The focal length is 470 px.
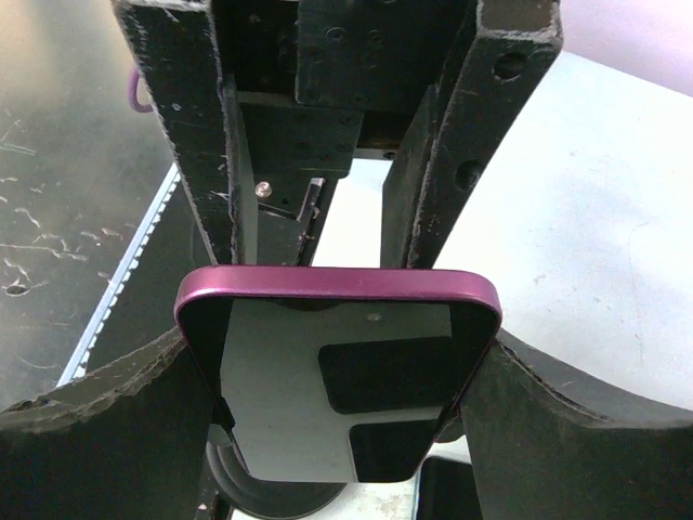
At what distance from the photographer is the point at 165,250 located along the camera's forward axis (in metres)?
0.369

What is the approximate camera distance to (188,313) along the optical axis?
9.6 centimetres

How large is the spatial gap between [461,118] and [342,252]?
29.4 centimetres

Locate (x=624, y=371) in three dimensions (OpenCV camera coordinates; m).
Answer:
(0.246, 0.099, 0.415)

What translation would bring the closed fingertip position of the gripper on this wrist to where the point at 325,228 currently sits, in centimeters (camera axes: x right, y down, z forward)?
(-1.6, -4.6, 26.5)

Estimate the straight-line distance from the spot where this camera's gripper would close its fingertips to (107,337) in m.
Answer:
0.254

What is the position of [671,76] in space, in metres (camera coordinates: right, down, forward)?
(0.446, -0.252, 0.640)

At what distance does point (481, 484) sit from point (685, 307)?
1.495 feet

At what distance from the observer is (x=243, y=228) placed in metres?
0.137

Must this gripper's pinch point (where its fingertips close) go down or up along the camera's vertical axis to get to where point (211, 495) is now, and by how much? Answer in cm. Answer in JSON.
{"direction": "down", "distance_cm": 13.9}

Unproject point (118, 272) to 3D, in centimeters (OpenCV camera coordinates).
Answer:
(-17.6, 1.0, 35.5)

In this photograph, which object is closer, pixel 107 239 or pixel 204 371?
pixel 204 371

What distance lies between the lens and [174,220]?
38.2 cm

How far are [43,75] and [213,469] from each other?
0.377 meters

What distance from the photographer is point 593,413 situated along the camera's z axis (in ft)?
0.222

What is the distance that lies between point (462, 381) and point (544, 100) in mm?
523

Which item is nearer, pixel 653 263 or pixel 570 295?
pixel 570 295

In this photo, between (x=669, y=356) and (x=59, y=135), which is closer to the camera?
(x=59, y=135)

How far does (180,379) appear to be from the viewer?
0.106 meters

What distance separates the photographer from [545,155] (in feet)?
1.672

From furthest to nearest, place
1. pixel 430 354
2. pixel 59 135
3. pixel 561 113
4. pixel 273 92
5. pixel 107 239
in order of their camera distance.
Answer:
pixel 561 113
pixel 59 135
pixel 107 239
pixel 273 92
pixel 430 354

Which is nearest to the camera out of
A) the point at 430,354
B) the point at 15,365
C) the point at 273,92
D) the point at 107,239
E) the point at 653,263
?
the point at 430,354

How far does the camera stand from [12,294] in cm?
33.1

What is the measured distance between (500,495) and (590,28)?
68.5cm

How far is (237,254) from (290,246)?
0.258 metres

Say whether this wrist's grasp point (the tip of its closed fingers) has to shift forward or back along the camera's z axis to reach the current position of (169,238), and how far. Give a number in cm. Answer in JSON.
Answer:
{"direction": "forward", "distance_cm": 22.6}

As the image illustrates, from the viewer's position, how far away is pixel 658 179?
53.2cm
